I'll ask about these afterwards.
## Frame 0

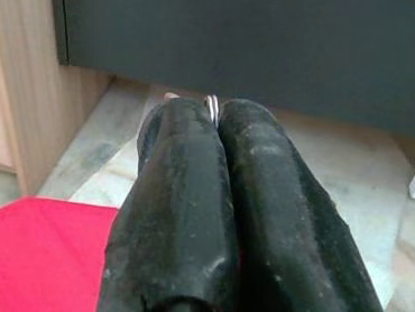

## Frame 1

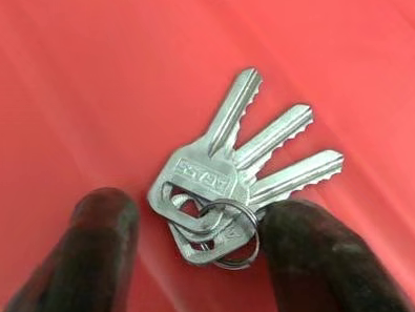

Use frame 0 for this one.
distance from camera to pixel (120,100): 1.118 m.
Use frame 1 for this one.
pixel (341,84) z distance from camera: 0.121 m.
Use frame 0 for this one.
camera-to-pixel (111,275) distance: 0.061 m.
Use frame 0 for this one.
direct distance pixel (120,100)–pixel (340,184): 0.557 m.
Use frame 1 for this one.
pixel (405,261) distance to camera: 0.106 m.
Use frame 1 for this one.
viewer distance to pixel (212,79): 0.121 m.
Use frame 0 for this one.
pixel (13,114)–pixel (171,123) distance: 0.716 m.
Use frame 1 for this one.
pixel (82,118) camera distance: 0.117 m.
